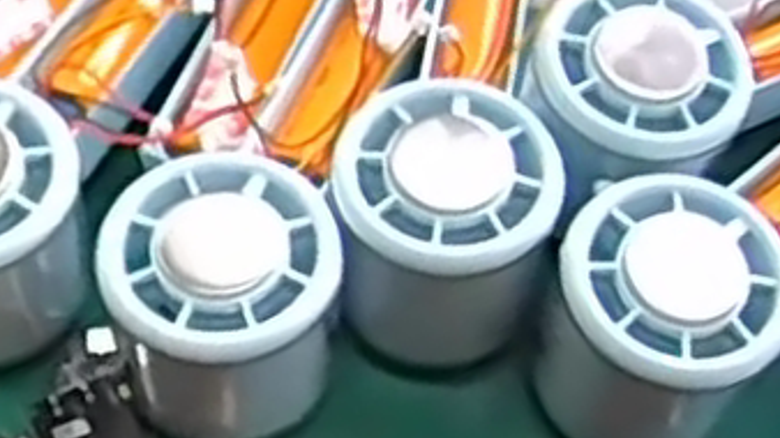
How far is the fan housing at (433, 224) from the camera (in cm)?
38.9
